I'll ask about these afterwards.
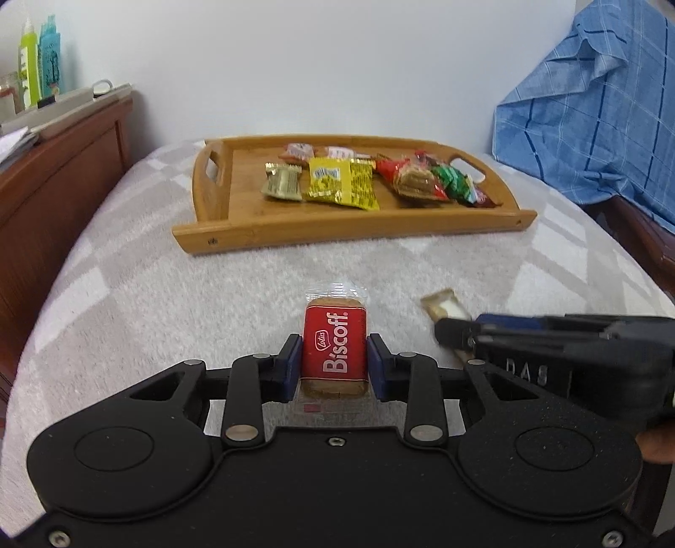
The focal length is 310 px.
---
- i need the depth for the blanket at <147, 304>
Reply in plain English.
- The camera is 20.7 centimeters from the blanket at <147, 304>.
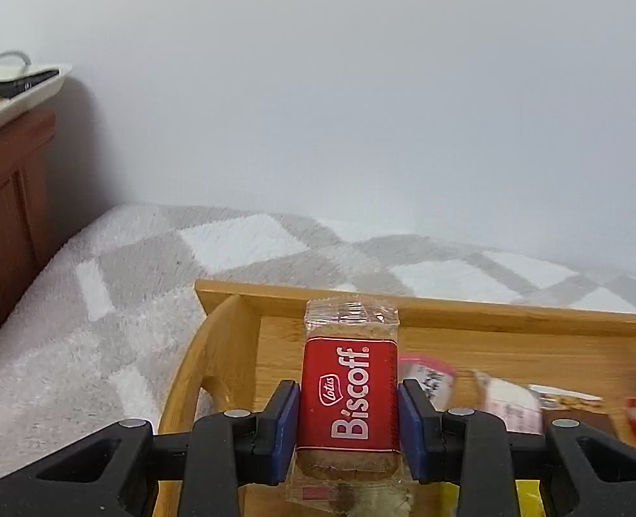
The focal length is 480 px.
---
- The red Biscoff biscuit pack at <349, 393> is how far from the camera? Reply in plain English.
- Somewhere near 13.6 centimeters.
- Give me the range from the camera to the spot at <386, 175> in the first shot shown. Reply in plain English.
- I'd estimate 33.5 centimeters.
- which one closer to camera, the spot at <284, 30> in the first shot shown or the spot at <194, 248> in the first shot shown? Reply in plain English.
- The spot at <194, 248> in the first shot shown.
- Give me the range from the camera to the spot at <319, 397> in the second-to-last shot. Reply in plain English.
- The depth is 13.2 centimeters.
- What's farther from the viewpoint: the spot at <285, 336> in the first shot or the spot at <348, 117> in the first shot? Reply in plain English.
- The spot at <348, 117> in the first shot, it's more distant.
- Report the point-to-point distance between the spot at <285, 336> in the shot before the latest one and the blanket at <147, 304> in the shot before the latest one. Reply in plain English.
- It comes to 11.2 centimeters.
